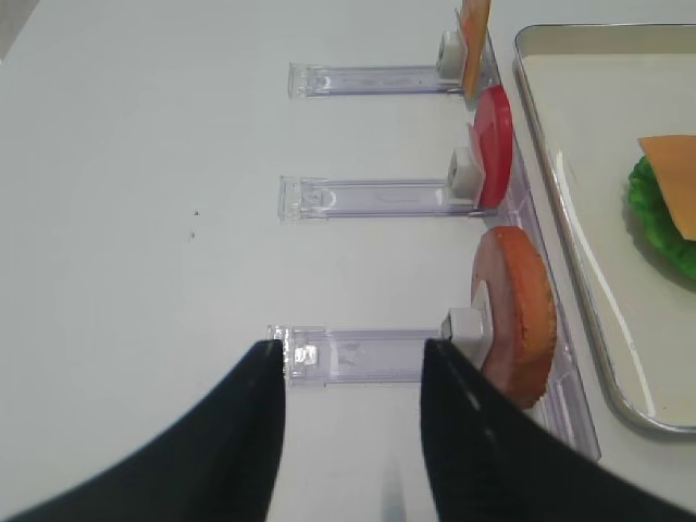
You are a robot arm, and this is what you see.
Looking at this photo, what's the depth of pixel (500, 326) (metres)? 0.267 m.
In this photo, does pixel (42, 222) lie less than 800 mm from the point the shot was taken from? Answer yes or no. Yes.
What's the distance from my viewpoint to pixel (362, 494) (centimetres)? 29.5 cm.
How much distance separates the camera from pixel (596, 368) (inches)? 12.8 in.
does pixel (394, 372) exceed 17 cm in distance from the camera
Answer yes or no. Yes.
